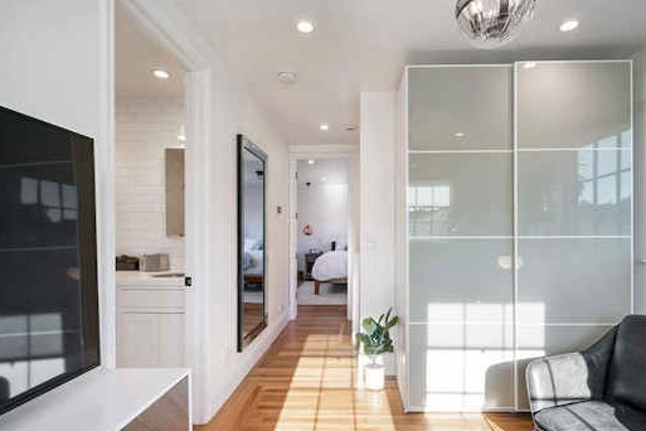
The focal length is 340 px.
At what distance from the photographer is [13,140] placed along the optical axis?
3.07 ft

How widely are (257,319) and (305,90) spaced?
7.29 ft

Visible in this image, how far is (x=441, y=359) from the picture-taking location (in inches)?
93.4

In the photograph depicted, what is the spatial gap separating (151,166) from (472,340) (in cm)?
306

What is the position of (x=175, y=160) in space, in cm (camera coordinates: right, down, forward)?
(-132, -49, 318)

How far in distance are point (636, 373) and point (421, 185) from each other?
5.33ft

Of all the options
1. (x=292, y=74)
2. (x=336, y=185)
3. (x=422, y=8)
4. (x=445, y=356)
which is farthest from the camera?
(x=336, y=185)

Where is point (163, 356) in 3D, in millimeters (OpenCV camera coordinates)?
(-1158, 1027, 2510)

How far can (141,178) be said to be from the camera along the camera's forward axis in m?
3.22

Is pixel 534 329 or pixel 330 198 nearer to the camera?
pixel 534 329

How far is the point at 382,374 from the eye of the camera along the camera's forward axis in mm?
2807

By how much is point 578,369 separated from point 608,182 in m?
1.29

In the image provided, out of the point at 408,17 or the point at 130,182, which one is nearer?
the point at 408,17

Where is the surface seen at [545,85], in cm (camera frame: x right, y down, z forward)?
(154, -89, 234)

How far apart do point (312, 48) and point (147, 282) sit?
203 cm

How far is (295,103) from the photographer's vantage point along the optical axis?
3.44 metres

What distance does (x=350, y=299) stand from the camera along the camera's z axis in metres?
4.83

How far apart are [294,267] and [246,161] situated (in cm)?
237

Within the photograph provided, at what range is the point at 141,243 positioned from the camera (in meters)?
3.21

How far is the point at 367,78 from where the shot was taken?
2.87 metres

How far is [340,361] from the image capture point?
342 centimetres

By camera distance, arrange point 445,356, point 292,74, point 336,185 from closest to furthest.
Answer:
point 445,356
point 292,74
point 336,185

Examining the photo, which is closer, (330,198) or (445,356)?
(445,356)
